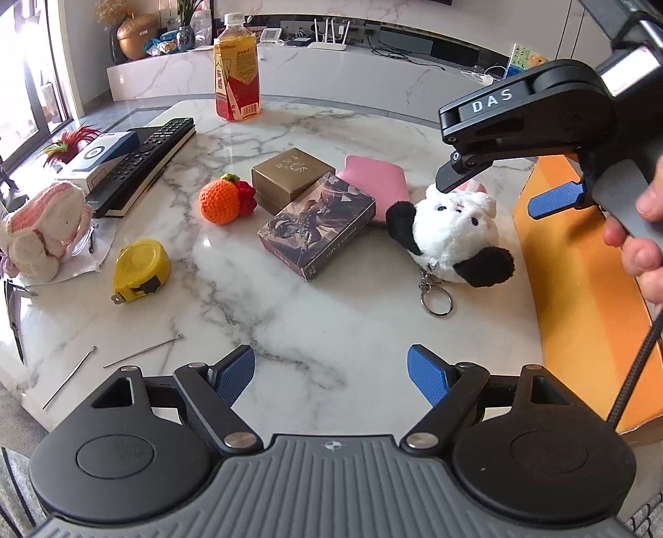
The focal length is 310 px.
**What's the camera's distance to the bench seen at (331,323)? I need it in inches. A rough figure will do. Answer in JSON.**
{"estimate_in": 9}

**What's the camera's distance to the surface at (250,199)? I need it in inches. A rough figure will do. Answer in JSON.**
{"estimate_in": 11}

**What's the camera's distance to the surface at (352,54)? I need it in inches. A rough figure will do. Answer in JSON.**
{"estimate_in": 49}

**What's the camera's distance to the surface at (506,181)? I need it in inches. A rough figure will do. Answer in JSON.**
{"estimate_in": 15}

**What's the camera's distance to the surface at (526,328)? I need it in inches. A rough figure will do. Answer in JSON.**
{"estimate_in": 9}

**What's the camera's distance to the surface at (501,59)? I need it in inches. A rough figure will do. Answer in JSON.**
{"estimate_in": 49}

